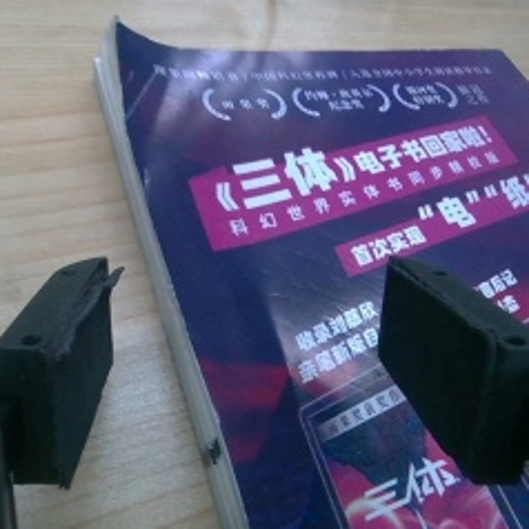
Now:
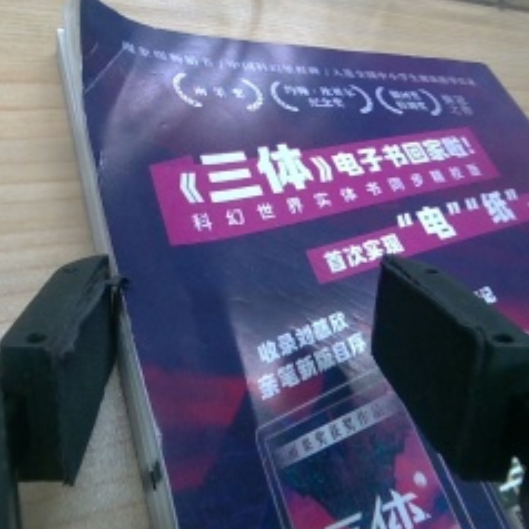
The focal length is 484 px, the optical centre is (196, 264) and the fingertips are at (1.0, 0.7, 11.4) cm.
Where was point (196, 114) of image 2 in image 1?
[226, 127]
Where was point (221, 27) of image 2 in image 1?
[240, 40]
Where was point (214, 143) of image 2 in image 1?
[244, 153]
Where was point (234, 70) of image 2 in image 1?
[257, 81]
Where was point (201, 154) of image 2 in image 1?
[233, 164]
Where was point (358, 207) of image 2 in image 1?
[381, 203]
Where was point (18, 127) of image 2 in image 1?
[68, 156]
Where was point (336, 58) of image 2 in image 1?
[353, 60]
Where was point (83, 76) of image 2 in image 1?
[124, 103]
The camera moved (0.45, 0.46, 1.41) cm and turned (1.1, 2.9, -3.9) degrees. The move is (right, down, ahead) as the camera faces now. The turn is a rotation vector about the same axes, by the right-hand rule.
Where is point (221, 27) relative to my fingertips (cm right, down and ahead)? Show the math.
Same point in image 1: (240, 40)
Lens distortion: small
Corrected for the turn = (240, 40) rotated by (-1.1, -2.9, 3.9) degrees = (230, 55)
Disparity in y = 55 - 27 = 28 px
Pixels from centre = 55 - 264 = -209 px
Depth = (focal length * move down - pixels from centre * move ahead) / disparity = (484 * 0.46 - (-209) * 1.41) / 28 = (222.64 - (-294.69)) / 28 = 517.33 / 28 = 18.5 cm
Right of the camera = (x - centre x) * depth / focal length = (221 - 196) * 18.5 / 484 = 1.0 cm
Down from the camera = (y - centre y) * depth / focal length = (27 - 264) * 18.5 / 484 = -9.1 cm
Offset = (right, down, depth) - fingertips = (1.0, -9.1, 18.5) - (1.0, 0.7, 11.4) = (0.0, -9.8, 7.1) cm
Would closing now pinch that exact spot? no
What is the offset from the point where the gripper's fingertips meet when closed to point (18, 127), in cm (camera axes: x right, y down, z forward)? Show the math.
Same point in image 1: (68, 156)
Lens distortion: small
Corrected for the turn = (68, 156) rotated by (-1.1, -2.9, 3.9) degrees = (50, 155)
Disparity in x = 50 - 18 = 32 px
Pixels from centre = 50 - 196 = -146 px
Depth = (focal length * move right - pixels from centre * move ahead) / disparity = (484 * 0.45 - (-146) * 1.41) / 32 = (217.8 - (-205.86)) / 32 = 423.66 / 32 = 13.2 cm
Right of the camera = (x - centre x) * depth / focal length = (18 - 196) * 13.2 / 484 = -4.9 cm
Down from the camera = (y - centre y) * depth / focal length = (127 - 264) * 13.2 / 484 = -3.7 cm
Offset = (right, down, depth) - fingertips = (-4.9, -3.7, 13.2) - (1.0, 0.7, 11.4) = (-5.9, -4.4, 1.8) cm
Would closing now pinch that exact spot? no
